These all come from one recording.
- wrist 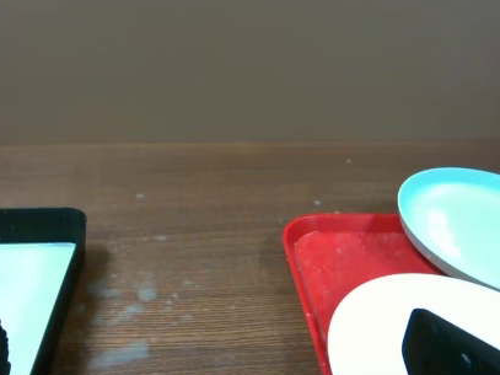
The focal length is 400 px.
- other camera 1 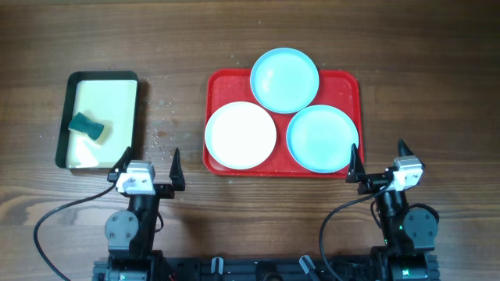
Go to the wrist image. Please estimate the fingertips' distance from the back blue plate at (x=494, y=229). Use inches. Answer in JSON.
{"answer_in": 17.0}

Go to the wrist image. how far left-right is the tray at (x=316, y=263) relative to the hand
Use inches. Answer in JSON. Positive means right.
{"right_in": 4.0}

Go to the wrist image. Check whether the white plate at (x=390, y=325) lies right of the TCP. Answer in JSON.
{"answer": true}

